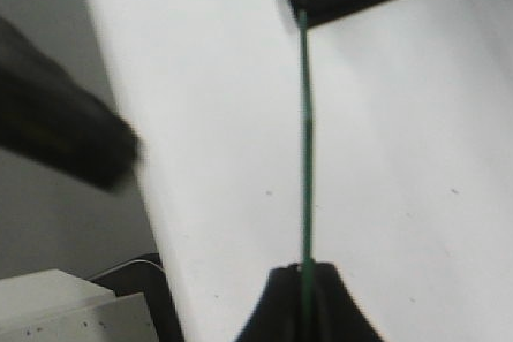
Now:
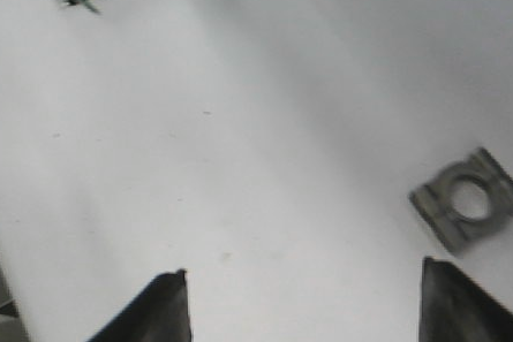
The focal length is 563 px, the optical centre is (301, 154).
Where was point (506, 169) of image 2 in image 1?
out of view
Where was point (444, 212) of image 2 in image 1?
out of view
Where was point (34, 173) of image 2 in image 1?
[247, 231]
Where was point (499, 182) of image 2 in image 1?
out of view
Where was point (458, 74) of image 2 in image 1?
out of view
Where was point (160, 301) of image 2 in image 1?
on the gripper
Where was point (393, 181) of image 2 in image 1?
out of view
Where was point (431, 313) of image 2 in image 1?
on the gripper
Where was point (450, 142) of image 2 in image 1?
out of view
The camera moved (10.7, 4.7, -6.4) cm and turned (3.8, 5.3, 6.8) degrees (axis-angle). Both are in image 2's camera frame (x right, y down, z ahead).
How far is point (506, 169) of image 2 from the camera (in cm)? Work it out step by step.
In image 1: out of view, so can't triangulate
Estimated depth ≈ 31.9 cm
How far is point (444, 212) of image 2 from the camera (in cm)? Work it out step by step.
In image 1: out of view, so can't triangulate
Estimated depth ≈ 30.2 cm
